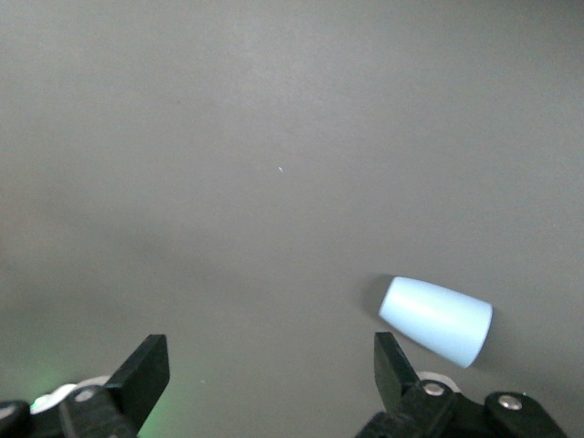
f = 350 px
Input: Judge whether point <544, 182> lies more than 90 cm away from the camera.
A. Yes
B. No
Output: B
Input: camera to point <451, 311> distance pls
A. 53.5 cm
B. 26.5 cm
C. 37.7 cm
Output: C
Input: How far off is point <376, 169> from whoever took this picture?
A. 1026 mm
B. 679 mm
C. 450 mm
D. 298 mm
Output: C
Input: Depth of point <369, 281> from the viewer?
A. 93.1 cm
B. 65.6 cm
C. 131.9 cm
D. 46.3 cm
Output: D
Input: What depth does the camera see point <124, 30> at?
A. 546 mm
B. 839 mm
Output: A
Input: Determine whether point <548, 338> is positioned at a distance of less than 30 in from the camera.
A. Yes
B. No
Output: A
